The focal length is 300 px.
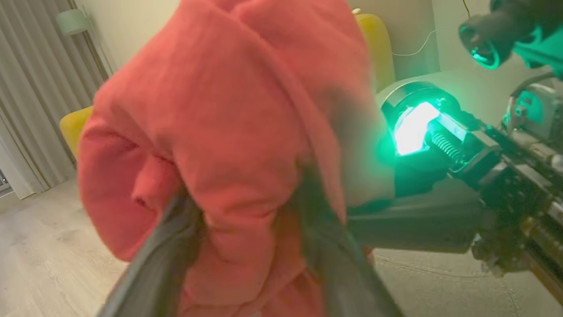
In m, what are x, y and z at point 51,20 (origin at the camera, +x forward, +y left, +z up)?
(2.964, 2.542, 1.522)

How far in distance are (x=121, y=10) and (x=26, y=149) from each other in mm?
1723

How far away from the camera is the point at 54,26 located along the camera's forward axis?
117.39 inches

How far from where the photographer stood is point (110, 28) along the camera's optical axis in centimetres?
305.5

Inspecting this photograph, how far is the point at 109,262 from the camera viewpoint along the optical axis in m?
1.259

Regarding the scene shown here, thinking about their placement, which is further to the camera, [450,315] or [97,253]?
[97,253]

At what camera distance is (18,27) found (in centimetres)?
272.7

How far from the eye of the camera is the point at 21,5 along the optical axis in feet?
9.004

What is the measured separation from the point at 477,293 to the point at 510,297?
0.035 meters

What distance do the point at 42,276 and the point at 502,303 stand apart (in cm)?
169.5

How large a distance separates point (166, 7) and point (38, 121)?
186.3 centimetres

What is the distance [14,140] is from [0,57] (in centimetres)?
84.4

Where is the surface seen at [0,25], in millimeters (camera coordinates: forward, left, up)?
(2610, 2823, 1331)

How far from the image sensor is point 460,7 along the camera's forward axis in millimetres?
1487

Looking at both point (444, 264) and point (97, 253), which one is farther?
point (97, 253)

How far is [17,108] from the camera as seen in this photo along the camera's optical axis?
8.930 feet

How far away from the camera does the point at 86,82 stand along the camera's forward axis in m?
3.235

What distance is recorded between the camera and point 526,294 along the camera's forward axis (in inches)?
14.04

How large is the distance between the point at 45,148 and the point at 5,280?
2032mm

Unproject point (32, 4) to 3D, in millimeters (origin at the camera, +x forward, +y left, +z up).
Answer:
(2823, 2669, 1650)
